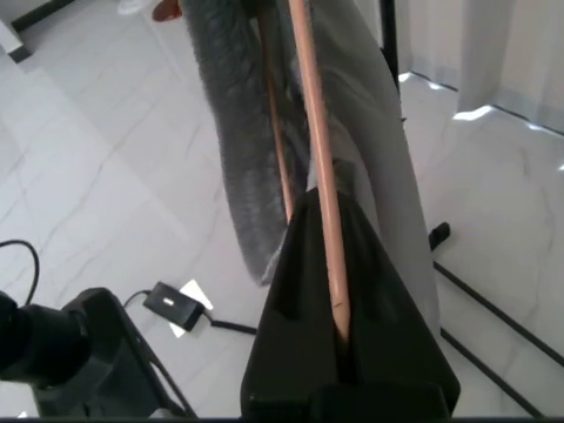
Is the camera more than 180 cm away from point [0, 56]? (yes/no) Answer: yes
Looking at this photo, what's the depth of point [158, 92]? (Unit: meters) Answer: approximately 2.215 m
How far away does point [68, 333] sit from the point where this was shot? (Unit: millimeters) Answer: approximately 465 mm
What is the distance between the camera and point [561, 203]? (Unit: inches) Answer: approximately 45.1 in
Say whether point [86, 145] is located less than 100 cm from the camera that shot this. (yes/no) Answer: no
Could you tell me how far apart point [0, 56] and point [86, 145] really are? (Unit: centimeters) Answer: approximately 220.7 cm
